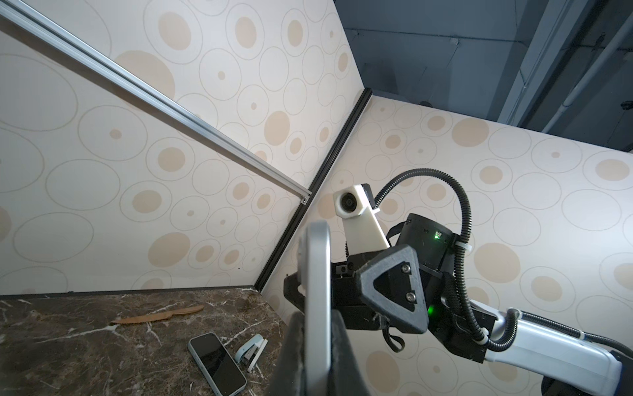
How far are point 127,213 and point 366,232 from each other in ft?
1.820

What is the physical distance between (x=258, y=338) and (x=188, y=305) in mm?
213

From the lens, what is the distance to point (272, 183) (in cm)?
80.0

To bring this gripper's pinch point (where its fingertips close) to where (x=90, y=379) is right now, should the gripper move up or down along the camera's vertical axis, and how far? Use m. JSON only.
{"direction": "down", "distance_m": 0.220}

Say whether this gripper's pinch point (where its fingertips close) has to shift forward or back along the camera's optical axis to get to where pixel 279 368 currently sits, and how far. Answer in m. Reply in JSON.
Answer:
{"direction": "back", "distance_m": 0.030}

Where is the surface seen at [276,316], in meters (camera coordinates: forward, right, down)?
(0.812, -0.136, 0.405)

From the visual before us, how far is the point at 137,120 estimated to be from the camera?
0.453 metres

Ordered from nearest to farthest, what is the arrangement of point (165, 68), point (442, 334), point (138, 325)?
point (442, 334)
point (165, 68)
point (138, 325)

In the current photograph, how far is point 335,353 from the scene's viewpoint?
0.228 feet

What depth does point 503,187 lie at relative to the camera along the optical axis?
2.204 ft

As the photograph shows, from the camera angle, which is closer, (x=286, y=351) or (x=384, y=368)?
(x=286, y=351)

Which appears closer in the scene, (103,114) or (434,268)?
(434,268)

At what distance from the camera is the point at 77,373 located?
351 millimetres

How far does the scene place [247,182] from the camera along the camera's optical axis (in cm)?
72.1

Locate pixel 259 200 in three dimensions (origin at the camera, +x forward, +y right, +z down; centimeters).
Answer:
(78.8, -19.3, 0.9)

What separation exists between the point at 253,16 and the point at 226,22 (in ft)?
0.237

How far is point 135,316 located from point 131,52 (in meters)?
0.504

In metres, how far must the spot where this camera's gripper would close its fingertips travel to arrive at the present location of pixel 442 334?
0.241

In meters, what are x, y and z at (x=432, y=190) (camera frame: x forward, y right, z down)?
(0.761, 0.409, -0.022)

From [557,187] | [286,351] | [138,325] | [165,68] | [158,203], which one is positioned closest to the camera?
[286,351]

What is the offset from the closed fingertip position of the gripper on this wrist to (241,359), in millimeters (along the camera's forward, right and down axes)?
(446, -175, 317)

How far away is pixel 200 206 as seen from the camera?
63.8 cm

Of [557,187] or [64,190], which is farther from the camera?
[557,187]

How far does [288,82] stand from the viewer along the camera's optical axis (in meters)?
0.670

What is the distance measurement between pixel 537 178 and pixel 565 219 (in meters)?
0.120

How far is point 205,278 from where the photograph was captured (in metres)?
0.755

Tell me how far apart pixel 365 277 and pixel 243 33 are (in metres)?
0.591
